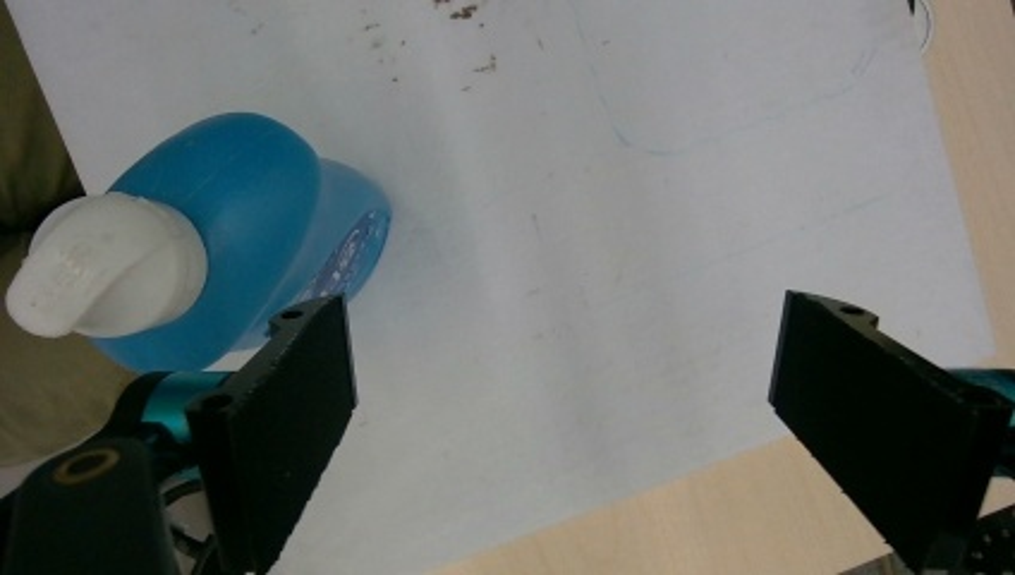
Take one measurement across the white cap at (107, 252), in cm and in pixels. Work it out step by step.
Real span ≈ 3.2 cm
Edge pixels: (107, 195), (107, 336)
Span in pixels = 336 - 195 = 141 px
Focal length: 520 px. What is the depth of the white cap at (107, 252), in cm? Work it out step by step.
Distance = focal length × real span / span in pixels = 520 × 3.2 / 141 = 11.8 cm
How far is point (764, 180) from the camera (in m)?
0.32
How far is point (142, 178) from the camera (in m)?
0.13
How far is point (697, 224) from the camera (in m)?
0.32
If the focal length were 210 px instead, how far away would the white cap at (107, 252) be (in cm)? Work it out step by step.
Distance = focal length × real span / span in pixels = 210 × 3.2 / 141 = 4.8 cm
